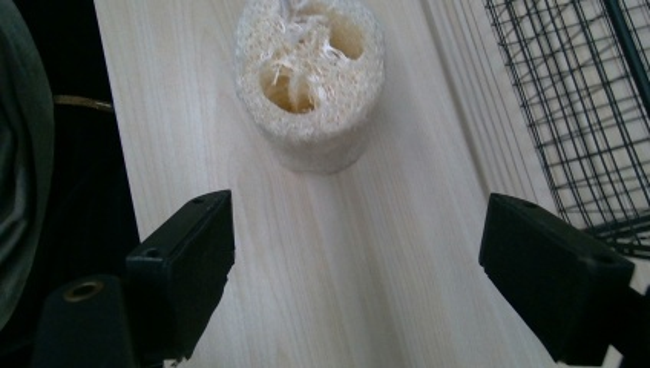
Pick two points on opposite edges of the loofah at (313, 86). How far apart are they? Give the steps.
Physical size ≈ 5.5 cm
Opposite edges: (236, 86), (380, 86)
Size in pixels = 380 − 236 = 144 px
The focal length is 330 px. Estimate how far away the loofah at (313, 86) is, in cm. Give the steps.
Depth = focal length × physical size ÷ size in pixels = 330 × 5.5 ÷ 144 = 12.6 cm
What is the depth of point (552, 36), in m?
0.202
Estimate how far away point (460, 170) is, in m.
0.196
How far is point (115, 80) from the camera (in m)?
0.212
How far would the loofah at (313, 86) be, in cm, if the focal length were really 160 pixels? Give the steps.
Depth = focal length × physical size ÷ size in pixels = 160 × 5.5 ÷ 144 = 6.1 cm
